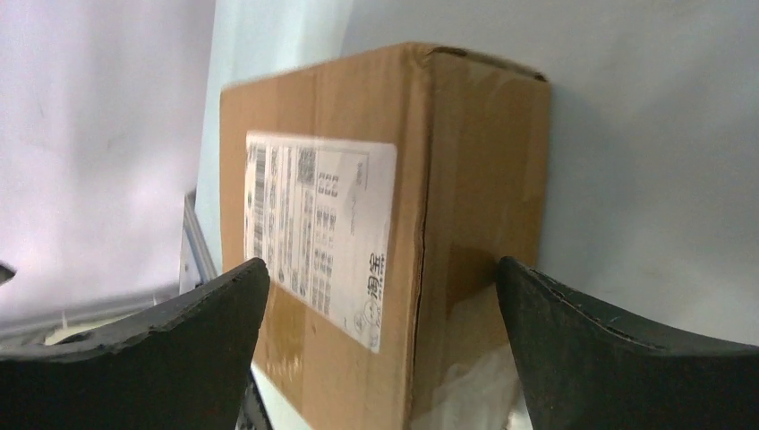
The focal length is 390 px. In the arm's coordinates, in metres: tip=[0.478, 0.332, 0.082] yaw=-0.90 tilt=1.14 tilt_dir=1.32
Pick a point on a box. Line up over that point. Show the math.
Box: at (383, 150)
Where the gripper would land: (380, 261)
Gap right in the picture ≈ 0.017 m
Gap up in the picture ≈ 0.042 m
Picture right, in the arm's axes = (cos(yaw), sin(yaw)) = (cos(-0.90), sin(-0.90)) = (0.622, -0.783)
Picture up, in the arm's axes = (-sin(yaw), cos(yaw)) = (0.783, 0.622)
Move = gap right × picture right + gap up × picture up = 0.017 × (0.622, -0.783) + 0.042 × (0.783, 0.622) = (0.043, 0.013) m
Goal = tip + move = (0.478, 0.332) + (0.043, 0.013) = (0.521, 0.345) m
Distance to move = √(0.043² + 0.013²) = 0.045 m
Lined up to begin with (within 0.02 m)? 0.045 ≥ 0.02, so no
